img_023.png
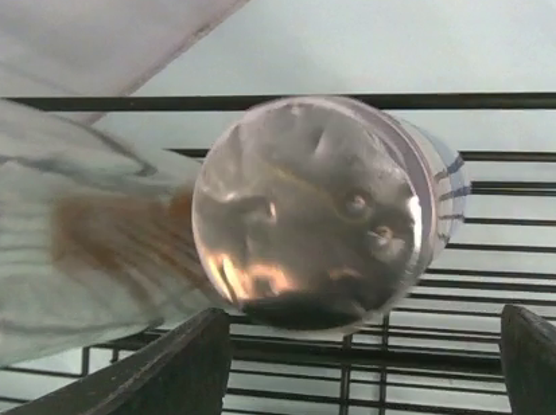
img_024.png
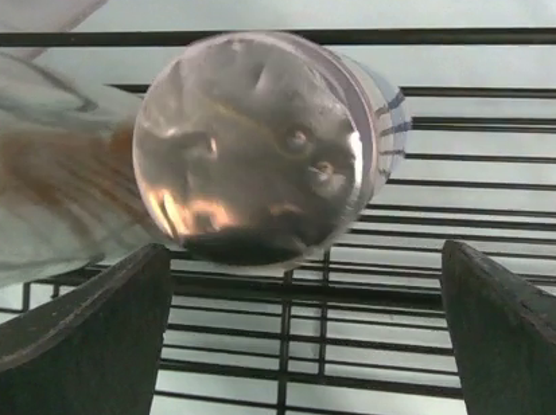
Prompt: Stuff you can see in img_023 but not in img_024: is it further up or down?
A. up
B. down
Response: A. up

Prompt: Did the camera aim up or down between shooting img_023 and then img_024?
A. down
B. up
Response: A. down

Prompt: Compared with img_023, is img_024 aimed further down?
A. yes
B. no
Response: A. yes

